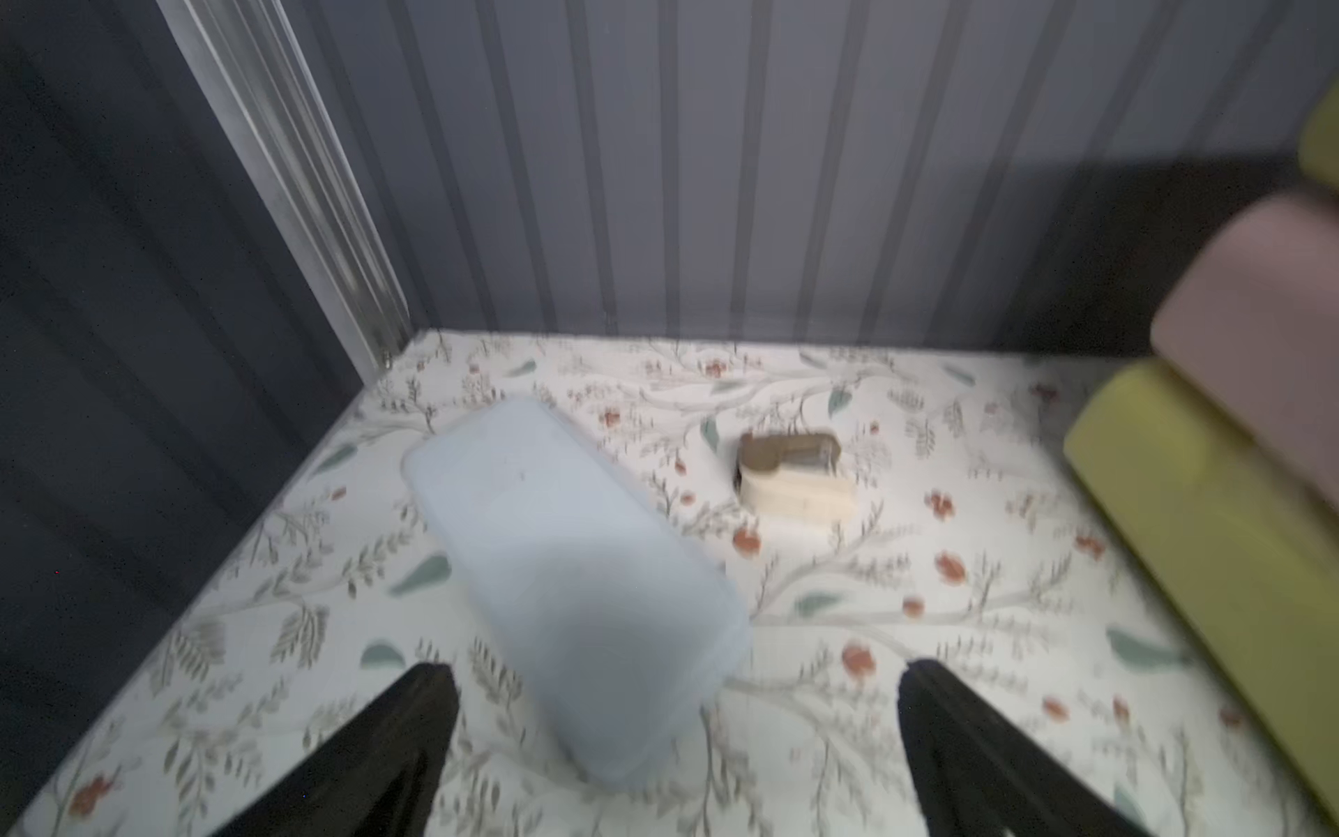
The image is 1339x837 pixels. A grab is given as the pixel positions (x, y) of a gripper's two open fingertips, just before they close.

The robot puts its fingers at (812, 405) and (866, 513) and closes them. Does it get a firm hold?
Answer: No

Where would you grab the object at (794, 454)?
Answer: [[722, 461], [870, 511]]

